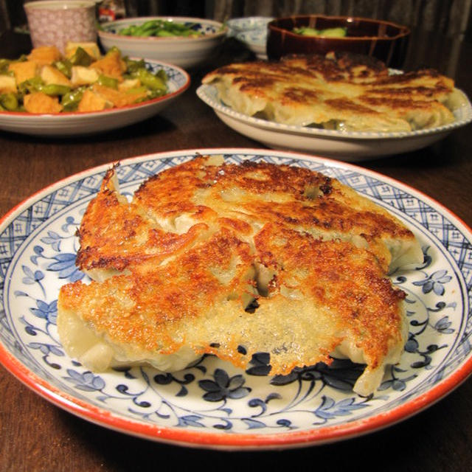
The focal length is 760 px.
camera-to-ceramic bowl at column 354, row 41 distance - 28 inches.
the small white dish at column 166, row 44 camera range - 31 inches.
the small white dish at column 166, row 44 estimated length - 5 inches.
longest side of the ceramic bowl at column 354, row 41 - 5 inches.
